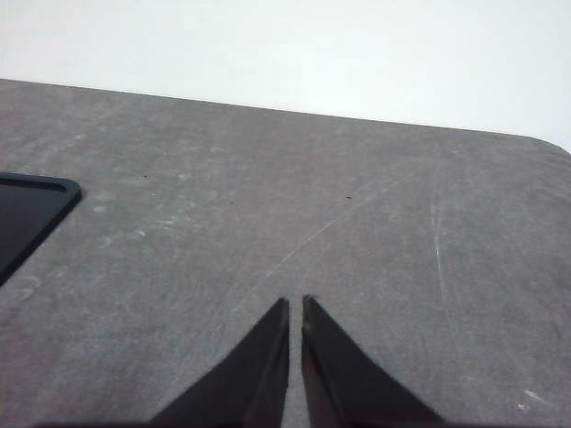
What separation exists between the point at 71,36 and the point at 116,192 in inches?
15.07

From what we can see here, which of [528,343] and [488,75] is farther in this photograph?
[488,75]

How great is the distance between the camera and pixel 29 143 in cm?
50.0

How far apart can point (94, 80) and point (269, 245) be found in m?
0.50

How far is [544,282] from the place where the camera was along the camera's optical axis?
0.36 meters

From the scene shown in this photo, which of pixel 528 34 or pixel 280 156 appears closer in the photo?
pixel 280 156

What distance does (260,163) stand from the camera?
0.52 metres

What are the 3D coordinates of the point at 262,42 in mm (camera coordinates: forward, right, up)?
(648, -36, 267)

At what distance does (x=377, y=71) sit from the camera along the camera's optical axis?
664 mm

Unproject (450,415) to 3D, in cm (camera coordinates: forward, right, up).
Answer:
(24.4, 9.7, -11.9)

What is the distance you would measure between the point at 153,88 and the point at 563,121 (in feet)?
2.27

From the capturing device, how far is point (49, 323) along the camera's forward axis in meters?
0.28

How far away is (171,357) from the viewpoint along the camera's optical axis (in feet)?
0.86

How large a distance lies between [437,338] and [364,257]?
97 mm

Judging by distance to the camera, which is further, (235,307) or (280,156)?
(280,156)

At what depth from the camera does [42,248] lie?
1.109 ft

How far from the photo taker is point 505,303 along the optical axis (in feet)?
1.10

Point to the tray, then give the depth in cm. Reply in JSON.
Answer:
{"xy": [26, 214], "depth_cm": 36.9}
